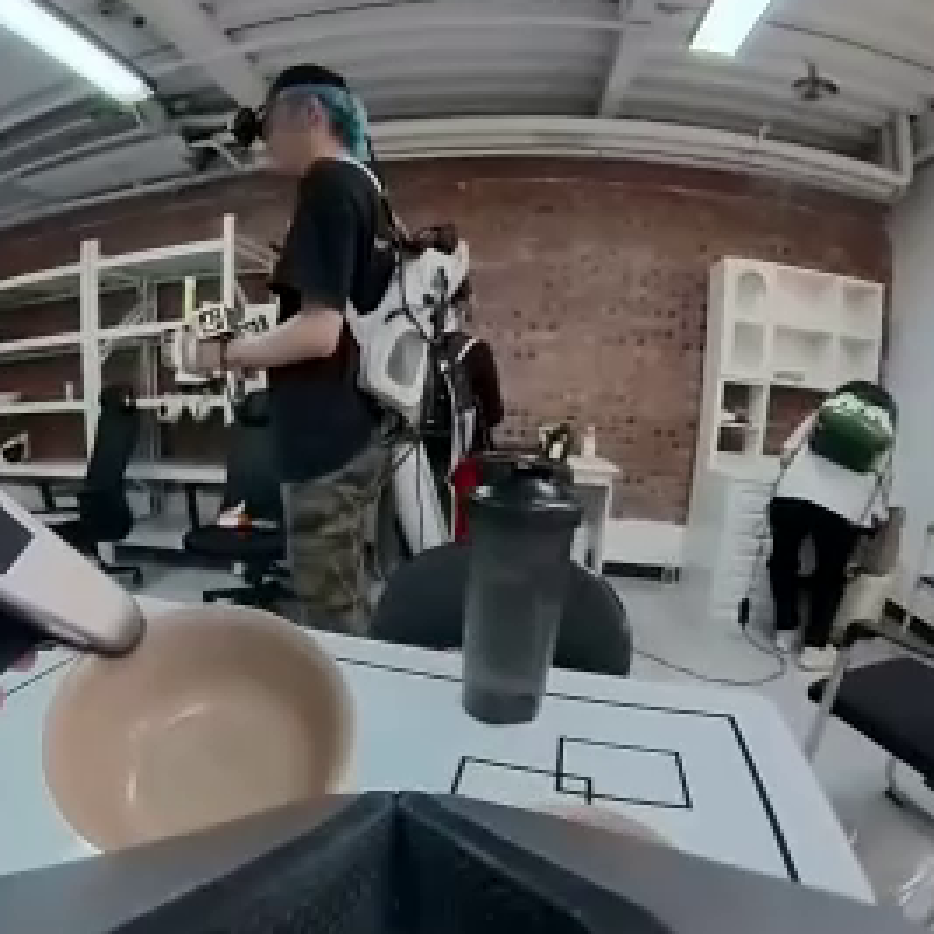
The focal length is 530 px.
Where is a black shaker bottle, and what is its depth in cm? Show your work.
Location: (526, 512)
Edge pixels: (469, 588), (563, 593)
Span in the image = √((563 − 469)² + (593 − 588)²) = 94 px
True span ≈ 7.1 cm
Depth = focal length × true span ÷ span in the image = 530 × 7.1 ÷ 94 = 40.0 cm
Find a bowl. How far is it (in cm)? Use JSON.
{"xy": [225, 715], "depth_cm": 22.1}
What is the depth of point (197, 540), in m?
2.193
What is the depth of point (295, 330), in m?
0.893
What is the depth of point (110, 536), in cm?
261.2
